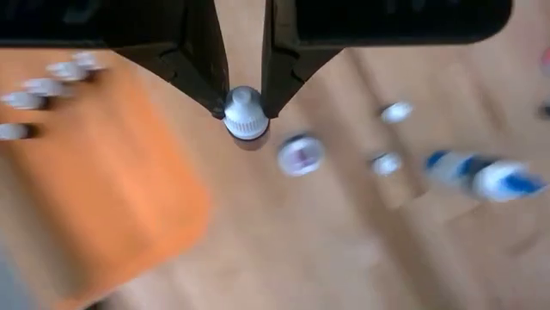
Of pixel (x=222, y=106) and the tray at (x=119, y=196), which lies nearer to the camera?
pixel (x=222, y=106)
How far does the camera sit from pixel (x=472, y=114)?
approximately 29.7 cm
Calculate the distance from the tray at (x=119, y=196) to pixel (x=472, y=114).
approximately 40.6 cm
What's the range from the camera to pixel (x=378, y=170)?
approximately 30.8 cm
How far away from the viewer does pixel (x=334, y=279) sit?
approximately 32.1 cm
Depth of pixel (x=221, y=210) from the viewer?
approximately 32.1 cm
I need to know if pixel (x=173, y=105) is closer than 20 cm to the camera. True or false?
false
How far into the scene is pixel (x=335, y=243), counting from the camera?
approximately 31.7 cm
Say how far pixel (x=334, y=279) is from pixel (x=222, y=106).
approximately 29.3 cm
